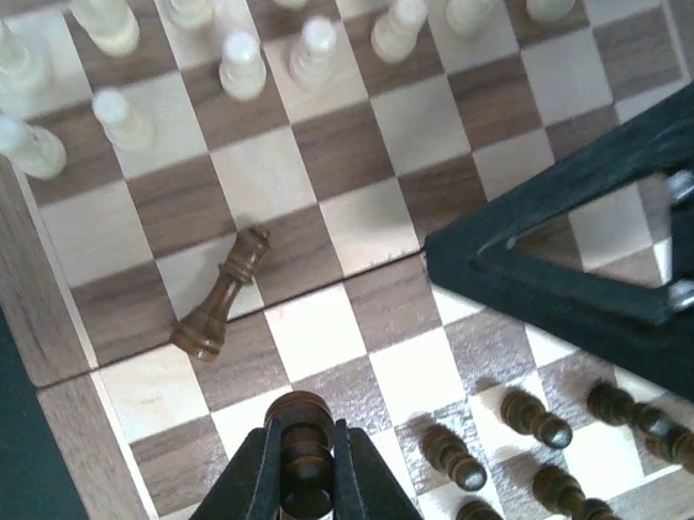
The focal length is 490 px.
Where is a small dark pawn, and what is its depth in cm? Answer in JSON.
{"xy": [446, 452], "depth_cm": 17.2}
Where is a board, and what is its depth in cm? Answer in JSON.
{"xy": [352, 168], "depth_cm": 17.6}
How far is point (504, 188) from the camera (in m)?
0.182
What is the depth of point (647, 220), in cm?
18.9
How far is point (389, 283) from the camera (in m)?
0.179
